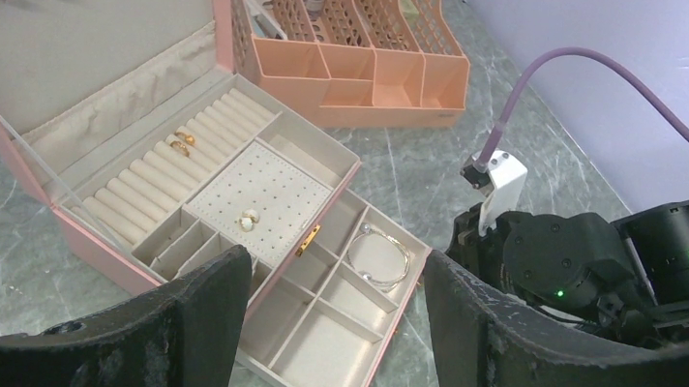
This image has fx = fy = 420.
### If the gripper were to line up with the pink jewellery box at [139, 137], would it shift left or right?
Left

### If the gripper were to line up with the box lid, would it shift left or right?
Left

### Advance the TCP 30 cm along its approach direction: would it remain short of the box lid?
No

